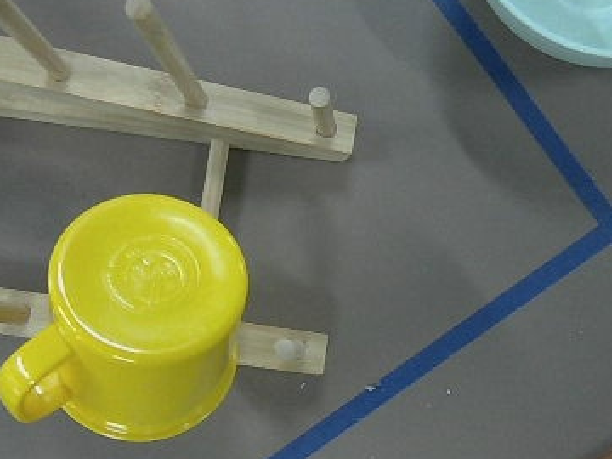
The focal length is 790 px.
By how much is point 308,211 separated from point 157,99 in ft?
0.28

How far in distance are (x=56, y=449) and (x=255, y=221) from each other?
14.0 cm

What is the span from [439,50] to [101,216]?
0.19 meters

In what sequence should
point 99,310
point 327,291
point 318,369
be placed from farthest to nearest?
point 327,291, point 318,369, point 99,310

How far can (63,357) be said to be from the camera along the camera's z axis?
27.0 centimetres

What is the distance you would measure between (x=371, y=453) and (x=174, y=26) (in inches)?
8.89

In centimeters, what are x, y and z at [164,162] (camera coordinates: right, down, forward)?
(-6.8, -3.2, 38.6)

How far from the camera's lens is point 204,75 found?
39.1cm

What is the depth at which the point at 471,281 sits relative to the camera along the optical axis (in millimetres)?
365

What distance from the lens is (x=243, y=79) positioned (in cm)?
38.9

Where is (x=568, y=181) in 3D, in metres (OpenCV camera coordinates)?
(0.124, -0.023, 0.369)

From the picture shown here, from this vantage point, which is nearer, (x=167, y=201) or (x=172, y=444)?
(x=167, y=201)

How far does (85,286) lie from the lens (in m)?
0.26

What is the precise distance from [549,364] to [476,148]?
0.11 m

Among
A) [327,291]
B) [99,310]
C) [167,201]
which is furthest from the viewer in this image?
[327,291]

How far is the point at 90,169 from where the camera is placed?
388 millimetres

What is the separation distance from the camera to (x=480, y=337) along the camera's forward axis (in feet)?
1.18

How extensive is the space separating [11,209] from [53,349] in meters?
0.14

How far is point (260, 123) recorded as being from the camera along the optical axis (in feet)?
1.17

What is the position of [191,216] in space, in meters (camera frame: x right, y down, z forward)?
(-0.041, -0.004, 0.283)

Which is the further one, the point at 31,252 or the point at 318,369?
the point at 31,252

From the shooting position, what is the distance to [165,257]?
0.897ft

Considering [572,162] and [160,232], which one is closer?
[160,232]
